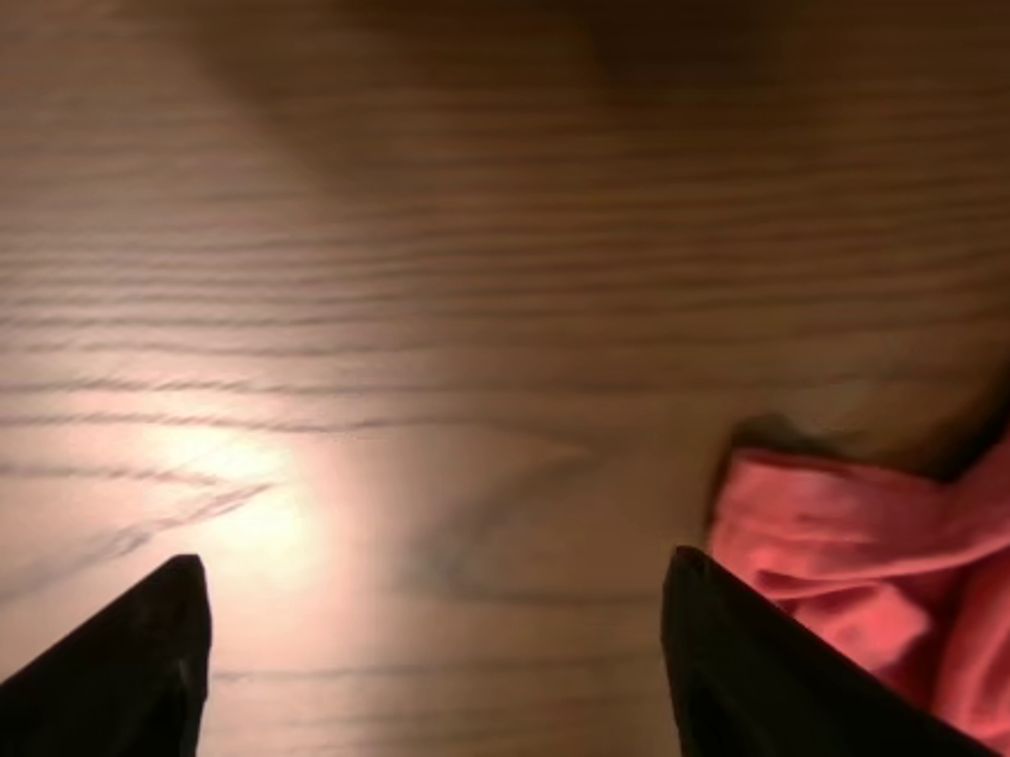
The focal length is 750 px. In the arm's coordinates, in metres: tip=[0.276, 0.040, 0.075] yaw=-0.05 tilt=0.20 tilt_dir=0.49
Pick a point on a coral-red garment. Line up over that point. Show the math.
Coral-red garment: pixel (981, 583)
Going straight down, the gripper lands at: (367, 367)
Offset right in the image: about 0.170 m
Offset up in the image: about -0.069 m
Image right, in the arm's axes = (cos(yaw), sin(yaw)) = (cos(-0.05), sin(-0.05)) = (0.999, -0.050)
Image up, in the arm's axes = (-sin(yaw), cos(yaw)) = (0.050, 0.999)
Move = offset right * image right + offset up * image up = 0.170 * (0.999, -0.050) + (-0.069) * (0.050, 0.999) = (0.166, -0.077) m
Goal = tip + move = (0.276, 0.040) + (0.166, -0.077) = (0.442, -0.037) m
Distance to move = sqrt(0.166^2 + (-0.077)^2) = 0.183 m
Lined up before moving (within 0.02 m)? 0.183 >= 0.02, so no
